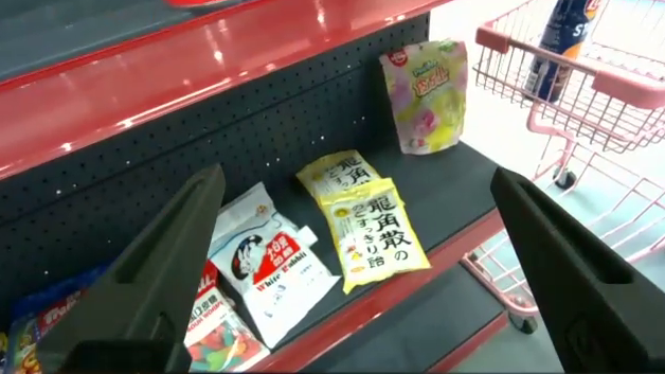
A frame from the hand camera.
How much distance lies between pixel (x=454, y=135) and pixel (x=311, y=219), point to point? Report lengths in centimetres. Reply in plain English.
The Euclidean distance from pixel (x=454, y=135) to pixel (x=311, y=219) measures 33.0 centimetres.
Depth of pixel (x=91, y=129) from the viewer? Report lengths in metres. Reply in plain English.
The distance from the camera to pixel (x=91, y=129) is 0.183 metres.
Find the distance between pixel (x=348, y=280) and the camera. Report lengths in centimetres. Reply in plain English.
The range from the camera to pixel (x=348, y=280) is 51.1 centimetres.
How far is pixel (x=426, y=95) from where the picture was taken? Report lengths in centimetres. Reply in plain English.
The estimated depth of pixel (x=426, y=95) from the camera is 64.7 centimetres.
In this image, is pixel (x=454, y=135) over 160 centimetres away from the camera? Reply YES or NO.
NO
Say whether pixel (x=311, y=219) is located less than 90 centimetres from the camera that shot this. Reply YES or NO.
YES
